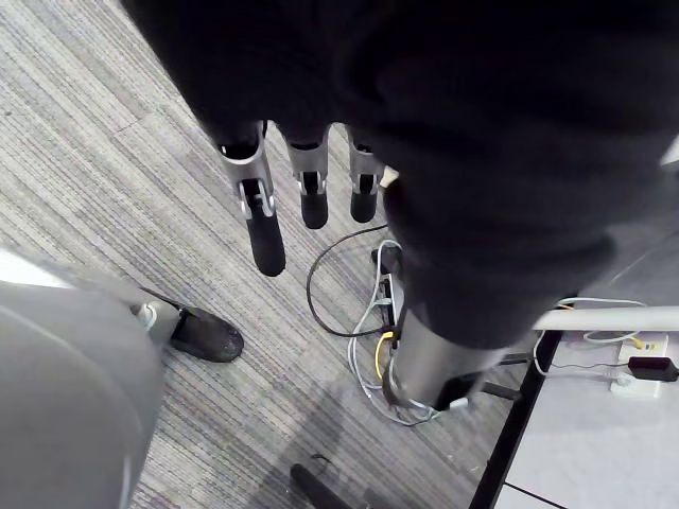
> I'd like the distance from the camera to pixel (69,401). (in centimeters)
8.7
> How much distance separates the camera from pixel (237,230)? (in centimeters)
56.6
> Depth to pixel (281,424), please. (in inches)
21.3
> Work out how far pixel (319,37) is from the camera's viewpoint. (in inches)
2.0
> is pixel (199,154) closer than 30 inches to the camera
Yes
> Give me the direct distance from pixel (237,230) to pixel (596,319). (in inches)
31.8
